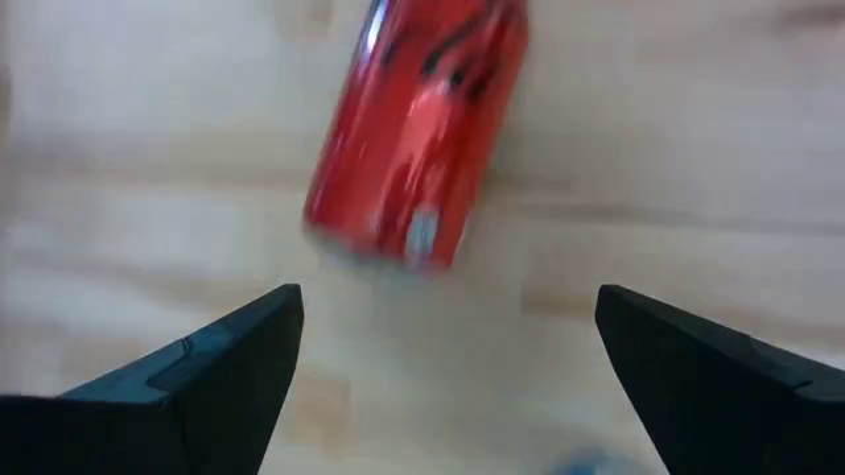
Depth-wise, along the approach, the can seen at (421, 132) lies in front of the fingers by 5.8 cm.
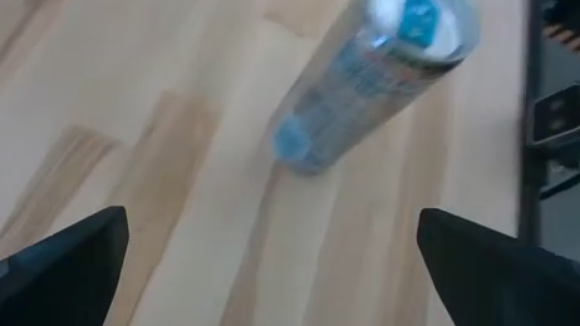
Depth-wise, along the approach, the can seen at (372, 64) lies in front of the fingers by 7.2 cm.
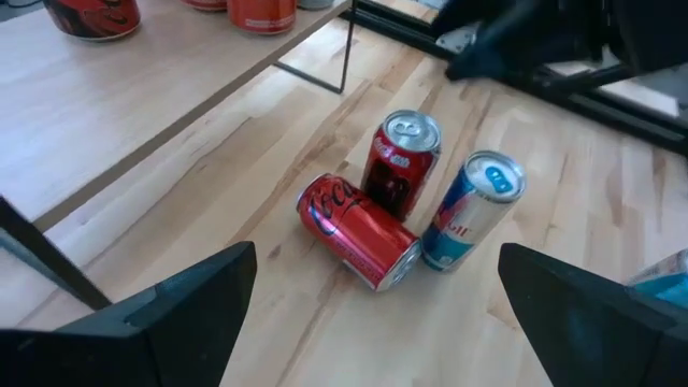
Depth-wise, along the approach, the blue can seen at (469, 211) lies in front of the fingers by 17.3 cm.
